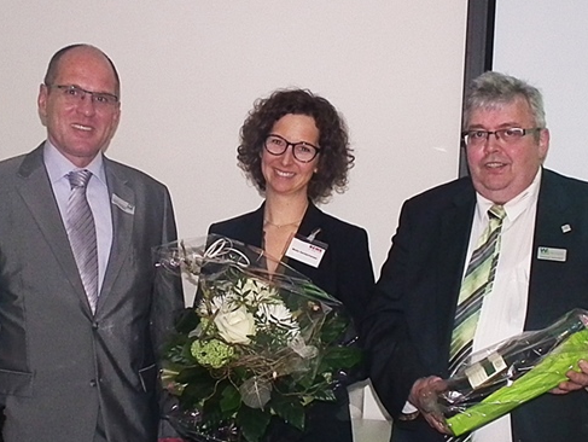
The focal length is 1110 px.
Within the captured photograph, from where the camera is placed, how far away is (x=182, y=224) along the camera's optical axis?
3.91 metres

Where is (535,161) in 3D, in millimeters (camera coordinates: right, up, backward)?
(619, 152, -2875)

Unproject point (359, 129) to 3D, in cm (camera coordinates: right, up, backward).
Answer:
(22, 30, -378)

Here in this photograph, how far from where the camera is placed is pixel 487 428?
2.75 metres

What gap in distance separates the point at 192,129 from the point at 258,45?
37 cm

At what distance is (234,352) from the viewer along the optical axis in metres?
2.66

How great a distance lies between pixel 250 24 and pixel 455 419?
1.76 metres

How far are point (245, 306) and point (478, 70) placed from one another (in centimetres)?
138

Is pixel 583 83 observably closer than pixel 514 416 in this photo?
No

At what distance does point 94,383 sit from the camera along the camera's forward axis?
119 inches

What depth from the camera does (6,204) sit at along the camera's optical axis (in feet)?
9.98

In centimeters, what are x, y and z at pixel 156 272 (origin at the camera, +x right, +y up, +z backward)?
(-39, -15, -315)

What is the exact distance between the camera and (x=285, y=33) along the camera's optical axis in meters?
3.84

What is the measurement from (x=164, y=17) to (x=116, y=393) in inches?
57.9

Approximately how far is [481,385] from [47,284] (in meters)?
1.20

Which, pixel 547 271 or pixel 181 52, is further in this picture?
pixel 181 52

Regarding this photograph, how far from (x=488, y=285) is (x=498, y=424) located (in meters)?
0.35

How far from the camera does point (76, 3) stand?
398cm

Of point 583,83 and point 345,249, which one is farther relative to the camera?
point 583,83

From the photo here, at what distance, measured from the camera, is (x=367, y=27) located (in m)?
3.78

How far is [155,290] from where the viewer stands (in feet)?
10.3
